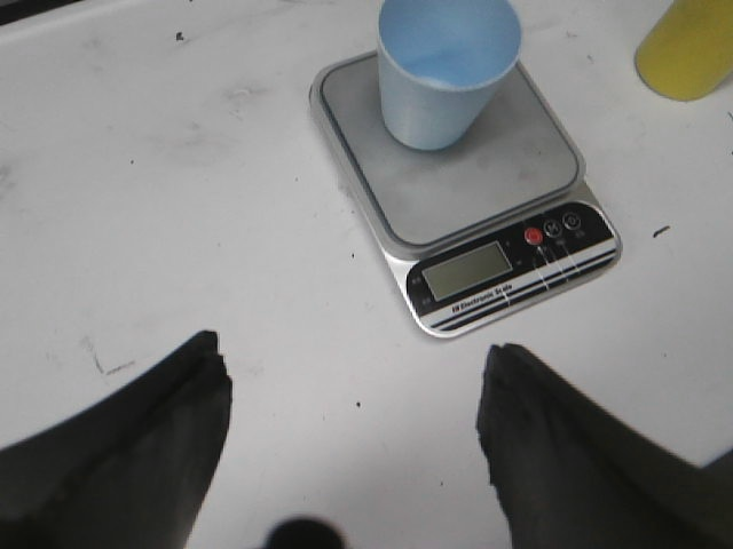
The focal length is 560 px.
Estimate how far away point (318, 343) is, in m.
0.35
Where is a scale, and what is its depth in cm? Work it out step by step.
Position in the image: (489, 223)
Edge pixels: (367, 218), (559, 123)
Apparent size = sqrt((559 - 367)**2 + (218 - 123)**2) = 214 px
True size ~ 14.3 cm
Depth = focal length * true size / apparent size = 560 * 14.3 / 214 = 37.4 cm
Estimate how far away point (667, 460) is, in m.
0.07
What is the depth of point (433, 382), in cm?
34.4
